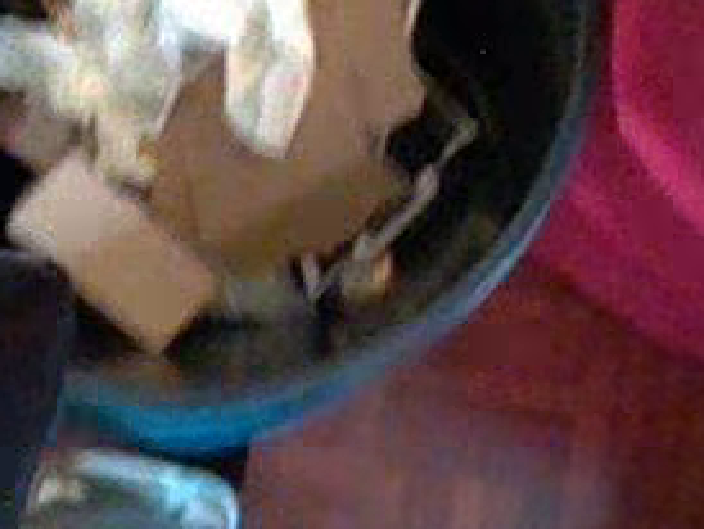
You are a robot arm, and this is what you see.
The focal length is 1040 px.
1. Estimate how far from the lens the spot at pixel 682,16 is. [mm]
312 millimeters
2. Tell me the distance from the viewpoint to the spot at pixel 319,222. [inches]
17.7 inches
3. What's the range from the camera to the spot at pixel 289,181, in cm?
44.6 centimeters
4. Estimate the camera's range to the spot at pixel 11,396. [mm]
88 millimeters
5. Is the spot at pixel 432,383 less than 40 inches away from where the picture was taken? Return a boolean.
True
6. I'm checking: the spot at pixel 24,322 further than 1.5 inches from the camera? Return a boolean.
True
